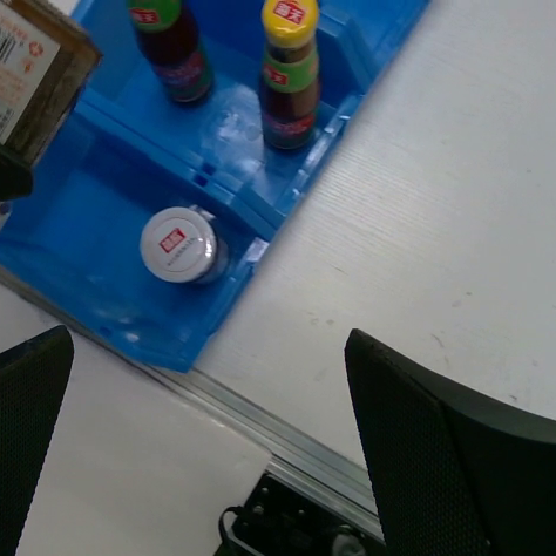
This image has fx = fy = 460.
the yellow-capped bottle seen at (290, 85) forward separation from fingertips along the approach axis (centimetres)	24
sideways move to the yellow cap (centimetres)	right 4
fingertips to the yellow cap along approach axis (centimetres)	21
